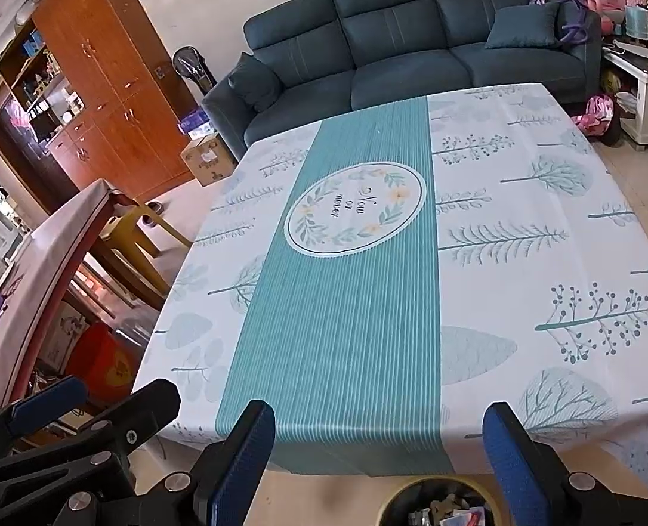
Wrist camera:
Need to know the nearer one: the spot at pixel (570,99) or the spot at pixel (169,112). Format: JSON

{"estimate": "spot at pixel (570,99)"}

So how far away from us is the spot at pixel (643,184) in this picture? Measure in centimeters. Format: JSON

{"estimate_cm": 107.6}

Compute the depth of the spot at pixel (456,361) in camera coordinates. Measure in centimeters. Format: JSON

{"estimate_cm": 28.7}

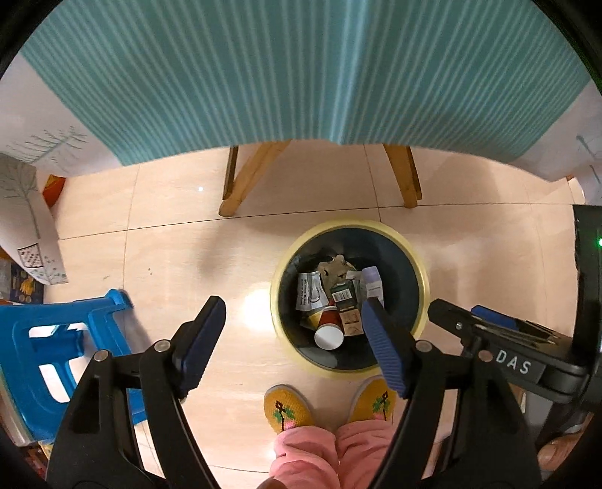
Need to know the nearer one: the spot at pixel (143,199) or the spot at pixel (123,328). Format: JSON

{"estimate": "spot at pixel (123,328)"}

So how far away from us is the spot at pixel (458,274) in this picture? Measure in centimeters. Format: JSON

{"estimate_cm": 54.3}

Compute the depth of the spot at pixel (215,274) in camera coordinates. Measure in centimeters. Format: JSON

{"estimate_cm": 56.8}

